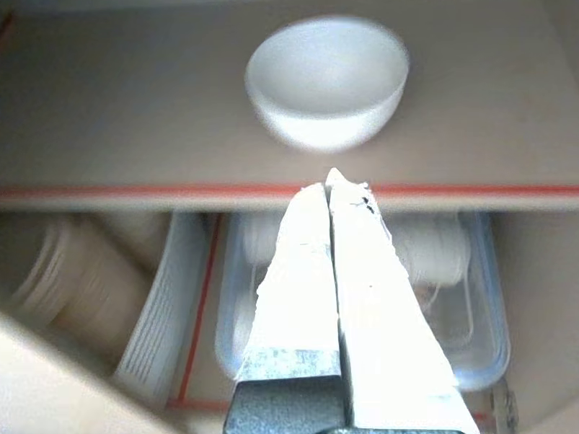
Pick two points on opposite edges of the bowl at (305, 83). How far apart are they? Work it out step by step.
Physical span ≈ 12.4 cm
Endpoints: (245, 83), (404, 83)
Span in the image = 404 − 245 = 159 px
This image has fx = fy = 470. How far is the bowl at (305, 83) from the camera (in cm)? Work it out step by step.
Depth = focal length × physical span ÷ span in the image = 470 × 12.4 ÷ 159 = 36.7 cm
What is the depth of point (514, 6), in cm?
46.4
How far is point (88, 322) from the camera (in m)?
0.509
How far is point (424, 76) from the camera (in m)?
0.431
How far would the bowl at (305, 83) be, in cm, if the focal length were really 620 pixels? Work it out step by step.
Depth = focal length × physical span ÷ span in the image = 620 × 12.4 ÷ 159 = 48.4 cm
